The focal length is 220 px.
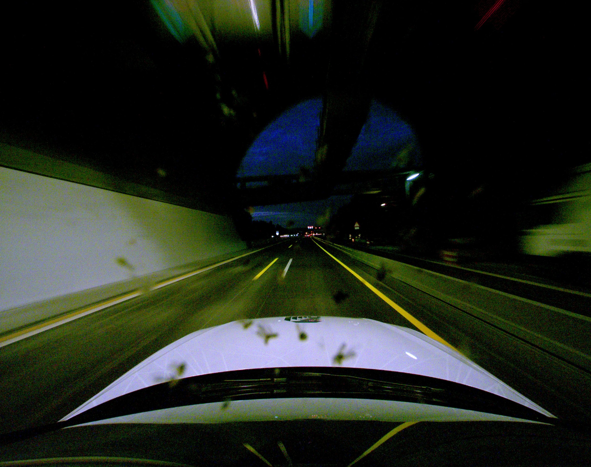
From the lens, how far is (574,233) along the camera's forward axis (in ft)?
18.8

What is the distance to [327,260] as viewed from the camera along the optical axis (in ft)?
39.8

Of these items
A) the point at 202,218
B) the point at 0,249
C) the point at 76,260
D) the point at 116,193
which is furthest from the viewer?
the point at 202,218

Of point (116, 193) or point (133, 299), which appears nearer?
point (133, 299)

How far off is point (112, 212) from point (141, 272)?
2434 mm

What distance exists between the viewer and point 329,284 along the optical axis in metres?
6.58

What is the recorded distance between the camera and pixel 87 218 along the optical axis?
6.58m

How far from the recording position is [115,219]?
7.52m

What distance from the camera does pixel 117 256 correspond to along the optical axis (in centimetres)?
759

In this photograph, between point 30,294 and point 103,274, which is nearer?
point 30,294

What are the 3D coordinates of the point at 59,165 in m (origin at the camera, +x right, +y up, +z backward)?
(-5.98, 1.65, -5.52)

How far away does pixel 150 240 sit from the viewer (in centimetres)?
936

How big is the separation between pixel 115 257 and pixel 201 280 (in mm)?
3055

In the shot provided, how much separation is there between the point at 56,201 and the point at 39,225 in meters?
0.69

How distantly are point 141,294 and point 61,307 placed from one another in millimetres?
1414

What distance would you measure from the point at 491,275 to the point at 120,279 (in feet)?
40.5

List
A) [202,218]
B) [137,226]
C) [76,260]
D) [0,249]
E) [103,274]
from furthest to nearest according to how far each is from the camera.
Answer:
[202,218] → [137,226] → [103,274] → [76,260] → [0,249]

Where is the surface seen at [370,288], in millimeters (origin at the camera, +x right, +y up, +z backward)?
(1921, -1522, -6016)

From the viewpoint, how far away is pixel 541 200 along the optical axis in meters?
6.49

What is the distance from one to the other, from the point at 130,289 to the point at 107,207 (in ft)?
10.0

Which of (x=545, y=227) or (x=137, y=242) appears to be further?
(x=137, y=242)

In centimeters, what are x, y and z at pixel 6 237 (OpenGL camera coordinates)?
(-636, -11, -479)

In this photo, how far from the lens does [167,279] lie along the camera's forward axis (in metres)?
7.66
